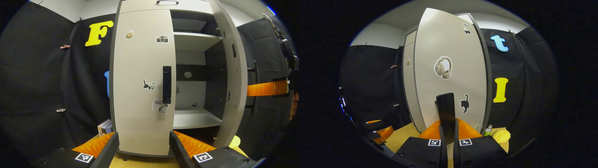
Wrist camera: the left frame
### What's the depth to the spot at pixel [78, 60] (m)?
0.83

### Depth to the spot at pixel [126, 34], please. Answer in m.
0.41

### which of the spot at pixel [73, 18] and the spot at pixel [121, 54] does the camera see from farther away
spot at pixel [73, 18]

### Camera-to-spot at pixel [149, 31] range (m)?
0.39

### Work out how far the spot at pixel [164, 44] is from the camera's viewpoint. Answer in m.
0.39

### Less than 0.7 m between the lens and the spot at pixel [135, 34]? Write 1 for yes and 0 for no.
1

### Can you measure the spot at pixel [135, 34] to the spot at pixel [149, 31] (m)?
0.06

